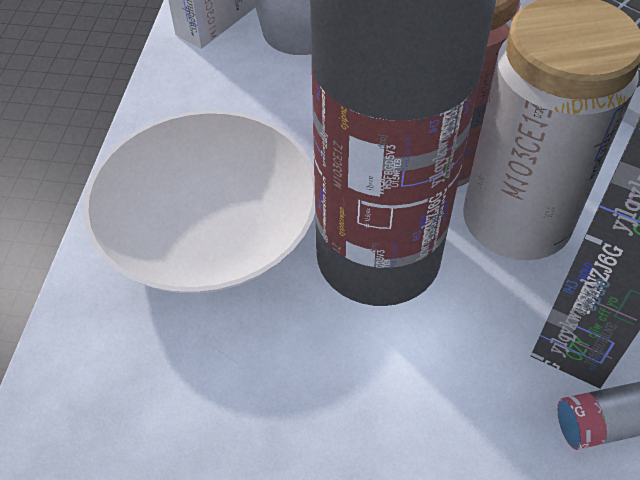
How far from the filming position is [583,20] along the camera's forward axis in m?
0.360

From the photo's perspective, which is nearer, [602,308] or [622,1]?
[602,308]

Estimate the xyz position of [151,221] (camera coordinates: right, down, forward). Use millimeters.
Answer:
(-105, -12, 470)

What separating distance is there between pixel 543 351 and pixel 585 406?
0.042 m

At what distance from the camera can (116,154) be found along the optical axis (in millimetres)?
465

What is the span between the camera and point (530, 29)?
1.169 ft

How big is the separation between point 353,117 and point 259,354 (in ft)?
0.521

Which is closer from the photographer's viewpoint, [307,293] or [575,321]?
[575,321]

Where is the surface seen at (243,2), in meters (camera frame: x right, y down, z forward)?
(-0.059, -0.184, 0.584)

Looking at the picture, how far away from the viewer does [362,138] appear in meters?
0.329

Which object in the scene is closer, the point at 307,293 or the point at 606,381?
the point at 606,381

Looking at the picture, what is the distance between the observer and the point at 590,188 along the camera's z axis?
41.2 centimetres

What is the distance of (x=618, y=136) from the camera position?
0.514 meters

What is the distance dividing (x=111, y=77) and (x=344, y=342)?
1621 millimetres

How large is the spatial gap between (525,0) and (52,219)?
1277mm

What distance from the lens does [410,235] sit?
0.384 m

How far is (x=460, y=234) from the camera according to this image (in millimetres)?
467
